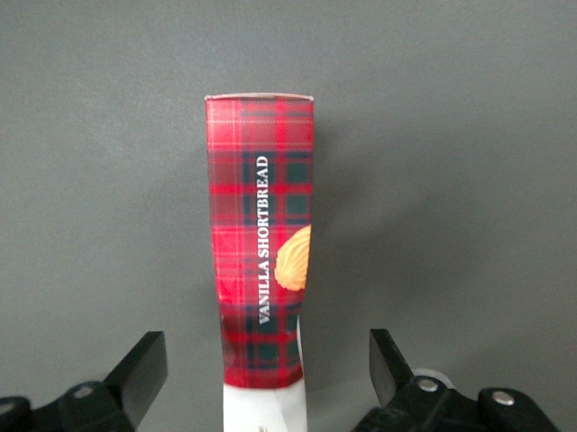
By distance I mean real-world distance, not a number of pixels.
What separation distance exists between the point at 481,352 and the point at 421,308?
0.067m

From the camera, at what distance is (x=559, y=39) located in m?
0.229

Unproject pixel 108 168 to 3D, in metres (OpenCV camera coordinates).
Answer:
(-0.119, -0.034, 0.227)

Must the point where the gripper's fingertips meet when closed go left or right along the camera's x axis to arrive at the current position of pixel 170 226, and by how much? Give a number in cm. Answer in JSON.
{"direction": "left", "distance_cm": 7.0}

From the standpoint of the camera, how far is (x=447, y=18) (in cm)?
22.2

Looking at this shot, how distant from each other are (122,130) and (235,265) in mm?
141

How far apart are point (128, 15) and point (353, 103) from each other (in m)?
0.148

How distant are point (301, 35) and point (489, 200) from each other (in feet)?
0.568

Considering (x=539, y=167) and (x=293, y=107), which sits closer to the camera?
(x=293, y=107)

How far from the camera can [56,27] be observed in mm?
207

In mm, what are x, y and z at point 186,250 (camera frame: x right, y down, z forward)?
(-73, 21, 243)

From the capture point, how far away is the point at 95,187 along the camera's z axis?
0.753ft

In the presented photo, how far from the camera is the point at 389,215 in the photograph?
0.248 m

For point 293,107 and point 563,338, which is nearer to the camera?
point 293,107

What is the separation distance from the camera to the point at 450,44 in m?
0.225

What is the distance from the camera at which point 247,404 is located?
0.152 metres

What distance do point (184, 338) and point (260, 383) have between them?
12.7cm

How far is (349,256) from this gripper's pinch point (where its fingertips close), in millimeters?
108

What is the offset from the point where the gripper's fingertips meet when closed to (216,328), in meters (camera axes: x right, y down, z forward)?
(-0.043, 0.027, 0.095)

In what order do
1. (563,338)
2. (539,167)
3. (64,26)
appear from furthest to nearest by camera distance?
(563,338) → (539,167) → (64,26)

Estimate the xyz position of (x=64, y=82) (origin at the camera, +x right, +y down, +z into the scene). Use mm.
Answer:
(-140, -86, 214)

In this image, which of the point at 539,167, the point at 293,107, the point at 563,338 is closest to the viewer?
the point at 293,107

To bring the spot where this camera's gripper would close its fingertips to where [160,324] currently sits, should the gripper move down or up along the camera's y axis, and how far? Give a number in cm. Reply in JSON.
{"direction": "down", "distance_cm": 2.3}

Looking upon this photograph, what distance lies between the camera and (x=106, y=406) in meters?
0.097

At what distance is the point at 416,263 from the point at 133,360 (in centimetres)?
20.1

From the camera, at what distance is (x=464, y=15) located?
0.728 ft

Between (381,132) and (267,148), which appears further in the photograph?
(381,132)
